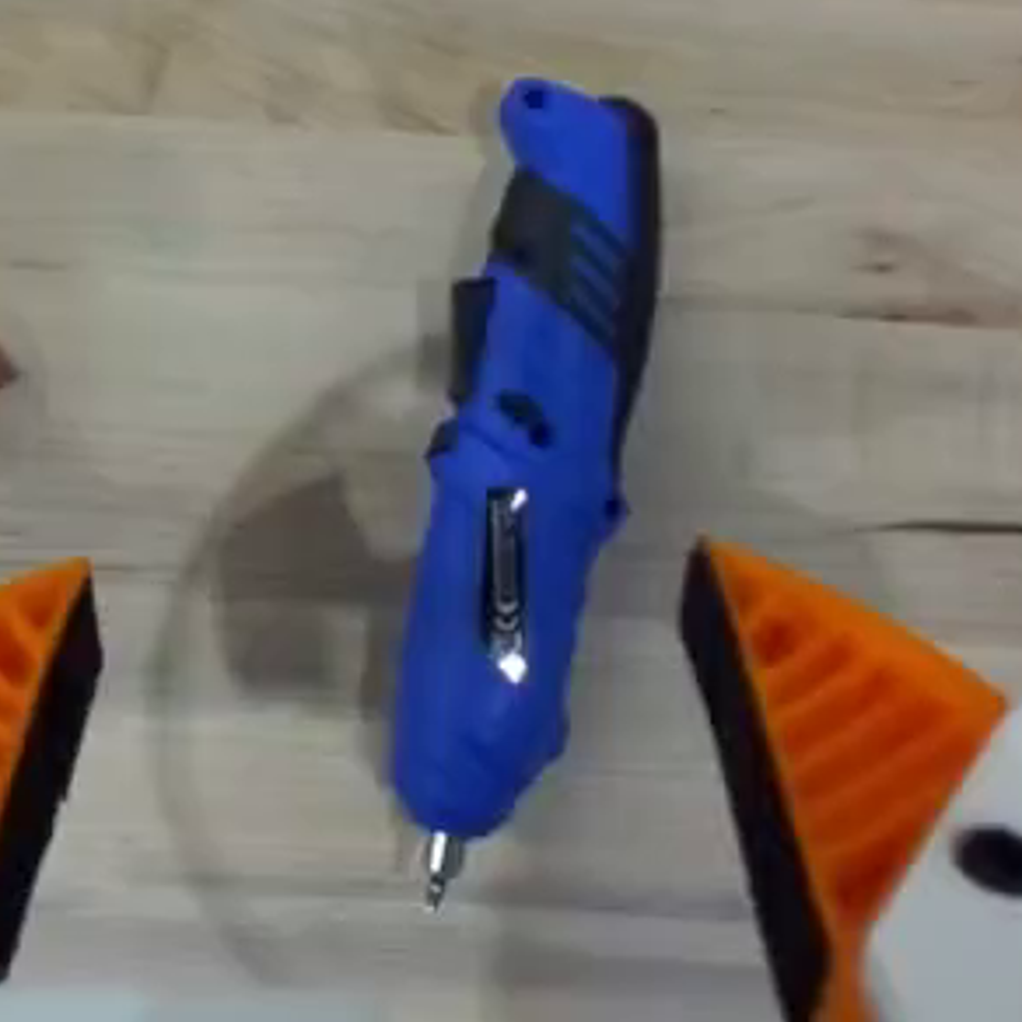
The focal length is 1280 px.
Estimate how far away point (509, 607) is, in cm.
33.7
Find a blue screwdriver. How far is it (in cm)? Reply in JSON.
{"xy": [519, 456], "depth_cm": 33.7}
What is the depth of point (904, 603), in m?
0.381
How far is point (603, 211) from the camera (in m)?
0.338
